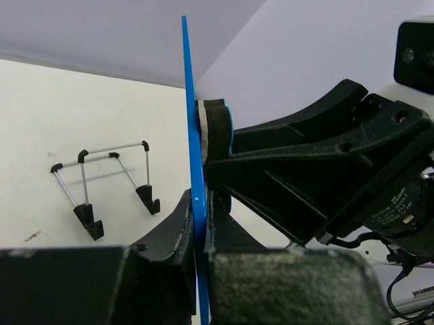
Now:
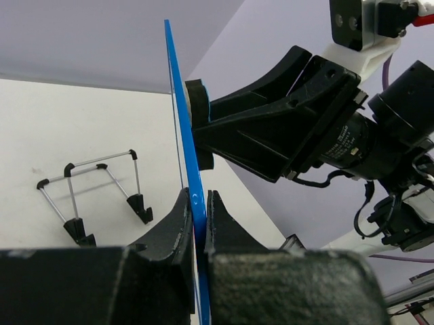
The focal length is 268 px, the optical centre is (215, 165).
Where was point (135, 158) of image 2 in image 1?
[147, 150]
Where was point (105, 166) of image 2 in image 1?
[117, 155]
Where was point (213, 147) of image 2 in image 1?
moved
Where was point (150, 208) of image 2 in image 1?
[158, 200]
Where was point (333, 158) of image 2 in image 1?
moved
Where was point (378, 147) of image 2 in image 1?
moved
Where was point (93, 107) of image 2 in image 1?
[109, 96]
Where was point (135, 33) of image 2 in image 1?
[156, 26]
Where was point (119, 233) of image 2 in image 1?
[126, 222]
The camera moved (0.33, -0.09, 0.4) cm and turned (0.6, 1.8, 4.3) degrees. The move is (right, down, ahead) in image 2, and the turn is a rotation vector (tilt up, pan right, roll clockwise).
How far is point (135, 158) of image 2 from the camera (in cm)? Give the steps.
In image 1: (147, 150)
Lens distortion: small
Without the rotation = (147, 150) rotated by (-0.6, -1.8, -4.3) degrees = (137, 158)
Shift in x = 137 - 135 = 2 px, too small to triangulate
Depth by eye ~ 57.2 cm
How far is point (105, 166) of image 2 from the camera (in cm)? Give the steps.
In image 1: (117, 155)
Lens distortion: small
Without the rotation = (117, 155) rotated by (-0.6, -1.8, -4.3) degrees = (107, 165)
Shift in x = 107 - 105 = 2 px, too small to triangulate
Depth by eye ~ 61.7 cm
